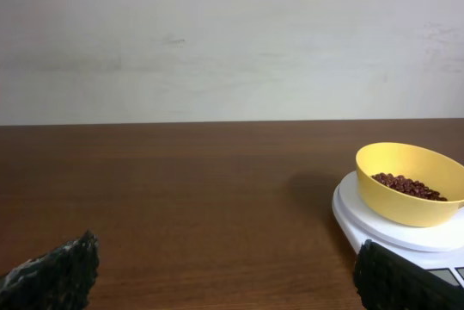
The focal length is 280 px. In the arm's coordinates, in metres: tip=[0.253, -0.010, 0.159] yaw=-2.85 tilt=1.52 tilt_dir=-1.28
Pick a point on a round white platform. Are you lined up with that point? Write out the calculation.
Round white platform: at (446, 237)
Going straight down, the gripper lands: below the picture
Gap right in the picture: about 0.224 m
Gap up in the picture: about 0.142 m
Picture right, in the arm's axes = (cos(yaw), sin(yaw)) = (cos(-2.85), sin(-2.85)) = (-0.958, -0.287)
Picture up, in the arm's axes = (-sin(yaw), cos(yaw)) = (0.287, -0.958)
Move = gap right * picture right + gap up * picture up = 0.224 * (-0.958, -0.287) + 0.142 * (0.287, -0.958) = (-0.174, -0.200) m
Goal = tip + move = (0.253, -0.010) + (-0.174, -0.200) = (0.079, -0.210) m
Length of the move = sqrt((-0.174)^2 + (-0.200)^2) = 0.265 m
Lined up (within 0.02 m)? 0.265 >= 0.02, so no
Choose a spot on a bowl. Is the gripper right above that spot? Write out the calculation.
Bowl: at (396, 158)
Going straight down, the gripper lands: below the picture
Gap right in the picture: about 0.216 m
Gap up in the picture: about 0.247 m
Picture right, in the arm's axes = (cos(yaw), sin(yaw)) = (cos(-2.85), sin(-2.85)) = (-0.958, -0.287)
Picture up, in the arm's axes = (-sin(yaw), cos(yaw)) = (0.287, -0.958)
Move = gap right * picture right + gap up * picture up = 0.216 * (-0.958, -0.287) + 0.247 * (0.287, -0.958) = (-0.136, -0.299) m
Goal = tip + move = (0.253, -0.010) + (-0.136, -0.299) = (0.117, -0.309) m
Length of the move = sqrt((-0.136)^2 + (-0.299)^2) = 0.328 m
Lined up (within 0.02 m)? 0.328 >= 0.02, so no
